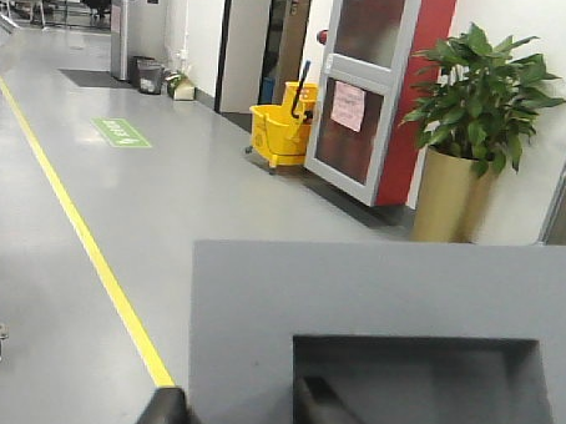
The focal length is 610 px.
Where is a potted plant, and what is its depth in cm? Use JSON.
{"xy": [474, 121], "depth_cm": 246.7}
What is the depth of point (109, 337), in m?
2.019
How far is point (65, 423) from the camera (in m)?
1.624
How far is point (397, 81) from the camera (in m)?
2.999
